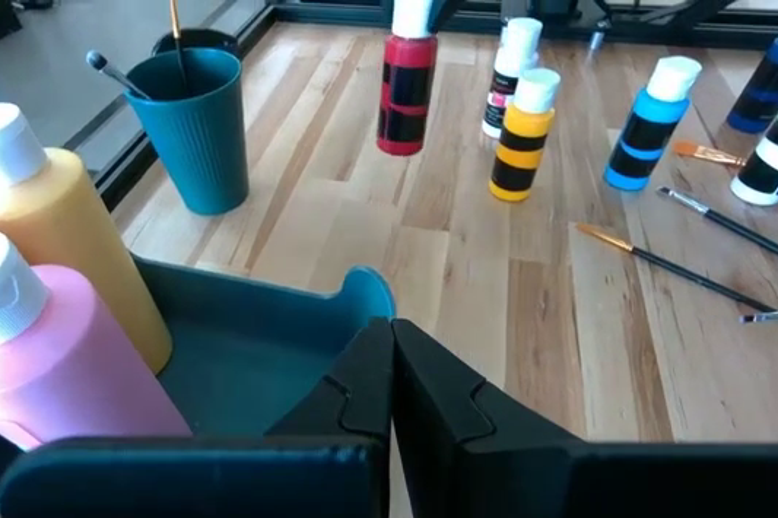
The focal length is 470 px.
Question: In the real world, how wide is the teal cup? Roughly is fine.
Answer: My estimate is 6 cm.

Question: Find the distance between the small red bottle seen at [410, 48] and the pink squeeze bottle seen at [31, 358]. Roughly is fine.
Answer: The distance is about 25 cm.

